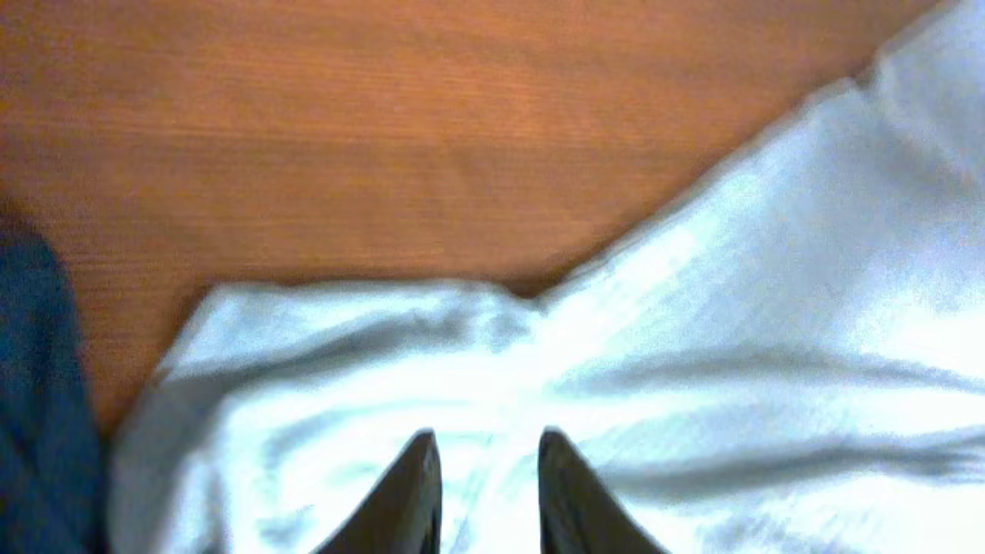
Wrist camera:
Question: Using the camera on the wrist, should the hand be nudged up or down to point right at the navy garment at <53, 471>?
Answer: Down.

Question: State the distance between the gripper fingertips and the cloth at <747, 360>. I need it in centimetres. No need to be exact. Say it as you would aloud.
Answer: Twenty-one centimetres.

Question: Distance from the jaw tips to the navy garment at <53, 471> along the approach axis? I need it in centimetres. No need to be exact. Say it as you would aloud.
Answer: Four centimetres.

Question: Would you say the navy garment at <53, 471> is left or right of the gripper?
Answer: Left.

